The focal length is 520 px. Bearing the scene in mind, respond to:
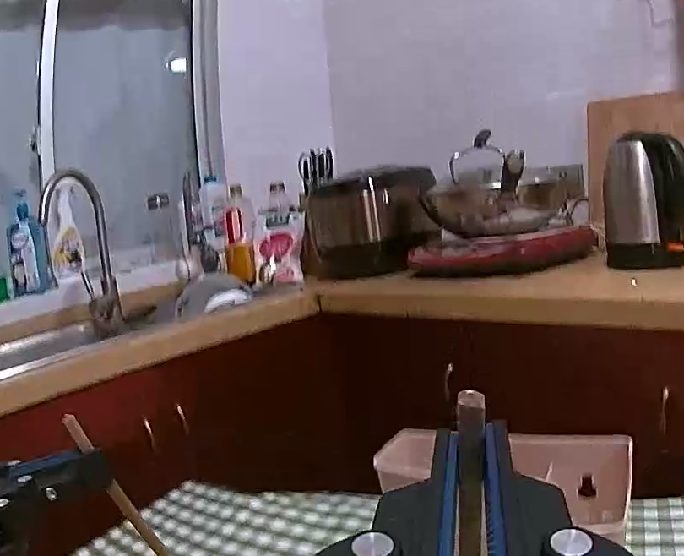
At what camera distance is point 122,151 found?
153.0 centimetres

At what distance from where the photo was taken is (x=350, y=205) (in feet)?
3.673

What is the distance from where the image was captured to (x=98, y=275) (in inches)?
50.10

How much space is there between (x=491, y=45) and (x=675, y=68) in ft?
1.675

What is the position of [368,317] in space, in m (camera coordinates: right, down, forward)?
(0.049, 0.072, 0.955)

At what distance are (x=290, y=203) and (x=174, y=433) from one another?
0.754 m

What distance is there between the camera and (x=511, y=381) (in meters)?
0.734

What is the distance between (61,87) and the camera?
137.7 cm

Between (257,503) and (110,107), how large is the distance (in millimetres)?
1381

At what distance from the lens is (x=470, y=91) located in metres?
1.340

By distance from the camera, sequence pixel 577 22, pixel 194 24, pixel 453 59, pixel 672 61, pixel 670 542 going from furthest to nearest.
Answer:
pixel 194 24 > pixel 453 59 > pixel 577 22 > pixel 672 61 > pixel 670 542

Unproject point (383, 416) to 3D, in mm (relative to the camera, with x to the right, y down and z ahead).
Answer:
(76, 267, 981)

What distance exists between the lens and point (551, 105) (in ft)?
3.819

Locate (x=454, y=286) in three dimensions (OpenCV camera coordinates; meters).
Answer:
(0.190, 0.013, 0.863)

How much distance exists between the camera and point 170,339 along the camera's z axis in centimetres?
84.4

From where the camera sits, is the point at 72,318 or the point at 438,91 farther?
the point at 438,91

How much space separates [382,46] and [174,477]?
1373mm

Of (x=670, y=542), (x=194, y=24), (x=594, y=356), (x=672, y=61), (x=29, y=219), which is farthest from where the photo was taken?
(x=194, y=24)

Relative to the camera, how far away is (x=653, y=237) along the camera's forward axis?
708mm

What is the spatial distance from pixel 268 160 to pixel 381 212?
0.668 metres

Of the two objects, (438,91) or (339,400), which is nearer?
(339,400)

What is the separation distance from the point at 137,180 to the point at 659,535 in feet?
5.312

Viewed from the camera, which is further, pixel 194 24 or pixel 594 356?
pixel 194 24
